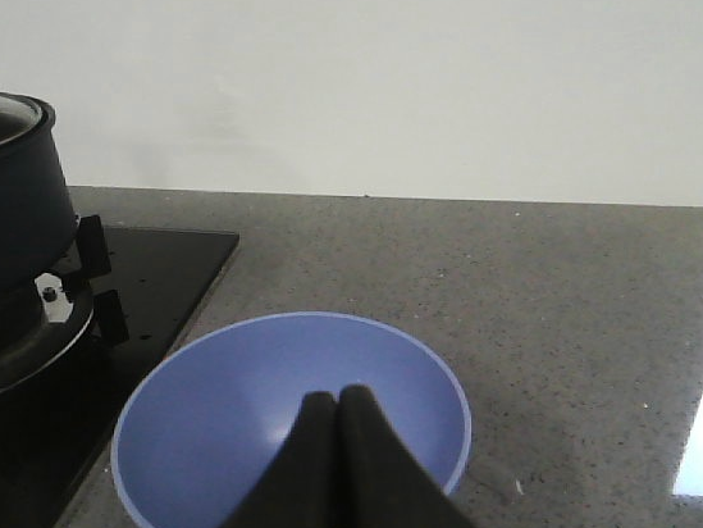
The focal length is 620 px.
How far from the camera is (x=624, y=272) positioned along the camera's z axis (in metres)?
0.50

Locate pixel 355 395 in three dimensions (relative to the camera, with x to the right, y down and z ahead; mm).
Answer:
(1, 23, 109)

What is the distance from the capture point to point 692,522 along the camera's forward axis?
0.30 meters

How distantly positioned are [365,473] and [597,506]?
270 millimetres

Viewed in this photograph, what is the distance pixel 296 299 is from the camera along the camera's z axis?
18.83 inches

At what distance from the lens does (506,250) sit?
0.53 metres

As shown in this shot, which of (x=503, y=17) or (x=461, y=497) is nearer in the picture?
(x=461, y=497)

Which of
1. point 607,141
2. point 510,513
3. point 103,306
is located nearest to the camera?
point 510,513

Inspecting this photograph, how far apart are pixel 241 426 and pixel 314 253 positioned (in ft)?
0.76

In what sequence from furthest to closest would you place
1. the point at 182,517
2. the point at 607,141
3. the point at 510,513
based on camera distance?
the point at 607,141 > the point at 510,513 > the point at 182,517

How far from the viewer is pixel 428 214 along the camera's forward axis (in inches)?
23.57

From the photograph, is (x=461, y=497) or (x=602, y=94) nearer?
(x=461, y=497)

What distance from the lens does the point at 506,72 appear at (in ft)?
1.87

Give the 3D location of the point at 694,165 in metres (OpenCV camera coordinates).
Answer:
(0.317, -0.091, 0.590)

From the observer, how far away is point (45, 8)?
0.59 metres

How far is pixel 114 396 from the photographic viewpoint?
0.38 metres

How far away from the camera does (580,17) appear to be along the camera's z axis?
0.54m

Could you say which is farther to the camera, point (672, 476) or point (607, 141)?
point (607, 141)

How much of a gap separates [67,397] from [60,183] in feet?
0.44

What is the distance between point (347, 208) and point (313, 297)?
0.16 meters

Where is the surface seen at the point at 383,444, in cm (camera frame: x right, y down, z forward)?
(0.5, 2.6, 9.1)

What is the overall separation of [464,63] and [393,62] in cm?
6.3

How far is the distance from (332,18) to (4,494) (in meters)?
0.44
